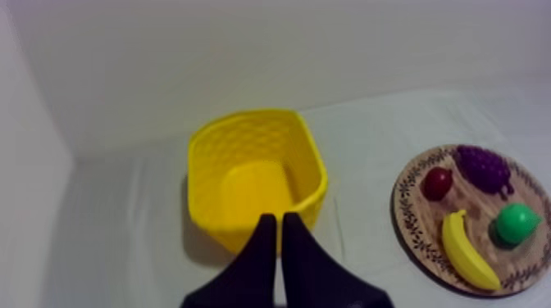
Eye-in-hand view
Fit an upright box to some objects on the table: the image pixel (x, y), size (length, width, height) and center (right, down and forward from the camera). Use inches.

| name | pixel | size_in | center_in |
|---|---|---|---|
| yellow plastic basket | [243, 165] | [9.5, 7.6, 4.6] | [-1.1, 1.8, 19.8] |

